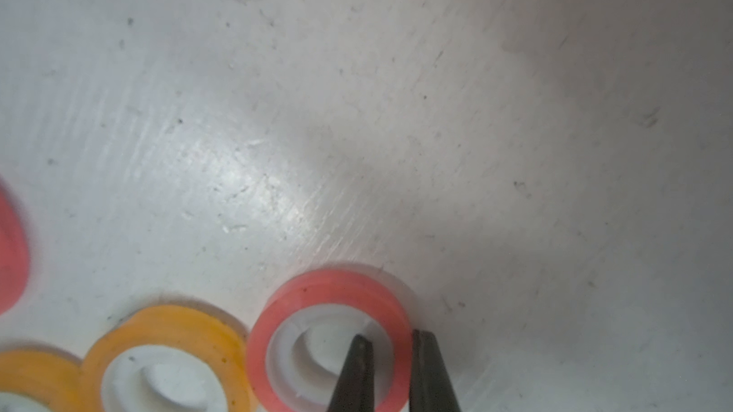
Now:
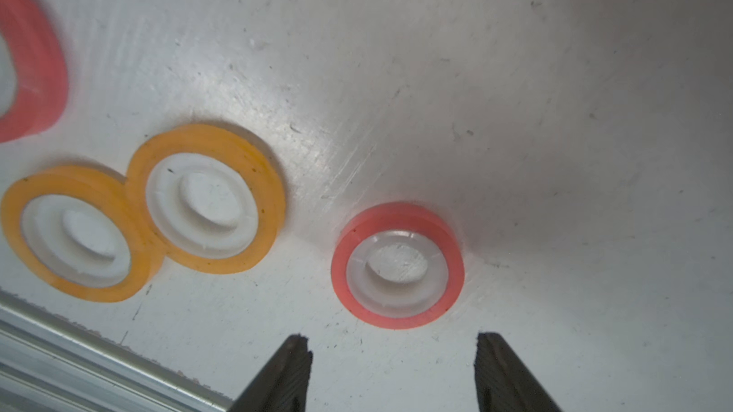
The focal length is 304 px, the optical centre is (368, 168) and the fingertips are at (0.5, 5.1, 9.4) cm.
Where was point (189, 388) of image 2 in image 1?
out of view
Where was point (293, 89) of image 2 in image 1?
[270, 269]
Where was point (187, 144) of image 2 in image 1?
[152, 335]
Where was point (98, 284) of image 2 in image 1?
out of view
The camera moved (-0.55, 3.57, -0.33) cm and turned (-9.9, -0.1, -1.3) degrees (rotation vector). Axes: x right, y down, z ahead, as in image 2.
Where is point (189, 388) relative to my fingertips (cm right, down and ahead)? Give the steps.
In image 1: out of view, so can't triangulate
Estimated depth ~ 15.3 cm
Right of the camera ~ -9.1 cm
Down from the camera ~ 10.3 cm
From the fingertips = (right, down, depth) - fingertips = (-9.1, 10.3, 15.3) - (0.5, 5.1, 9.4) = (-9.6, 5.2, 5.9) cm
Between the fingers? no
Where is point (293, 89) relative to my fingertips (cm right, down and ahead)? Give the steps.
In image 1: (270, 269)
Lens distortion: small, but non-square pixels can throw off triangulation
Estimated depth ~ 9.9 cm
Right of the camera ~ -2.5 cm
Down from the camera ~ -2.4 cm
From the fingertips = (right, down, depth) - fingertips = (-2.5, -2.4, 9.9) - (0.5, 5.1, 9.4) = (-3.0, -7.5, 0.5) cm
Between the fingers? no
